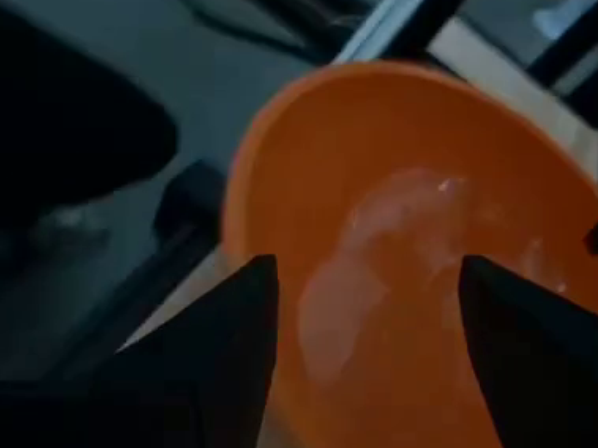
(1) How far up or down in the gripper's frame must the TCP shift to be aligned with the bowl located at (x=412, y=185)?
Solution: It's 1.7 inches down in the gripper's frame.
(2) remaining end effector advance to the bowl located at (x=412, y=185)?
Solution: I'd say 6.8 inches.
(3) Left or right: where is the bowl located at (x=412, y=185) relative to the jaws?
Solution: I'm going with right.
